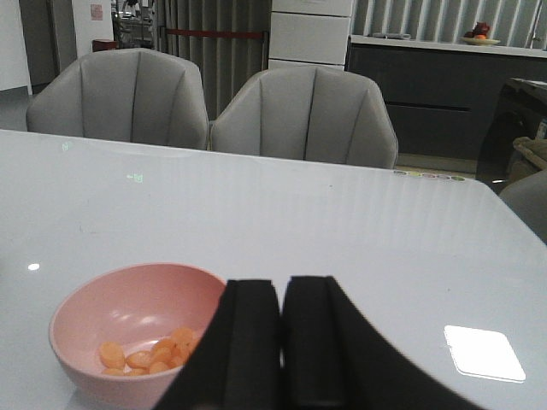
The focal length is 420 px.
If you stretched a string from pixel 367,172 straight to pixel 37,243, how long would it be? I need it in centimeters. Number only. 60.0
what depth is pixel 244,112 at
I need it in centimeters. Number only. 113.7
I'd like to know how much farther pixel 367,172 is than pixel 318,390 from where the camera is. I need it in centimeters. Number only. 78.5
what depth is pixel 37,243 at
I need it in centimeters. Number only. 51.7
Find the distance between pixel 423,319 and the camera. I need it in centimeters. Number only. 43.5
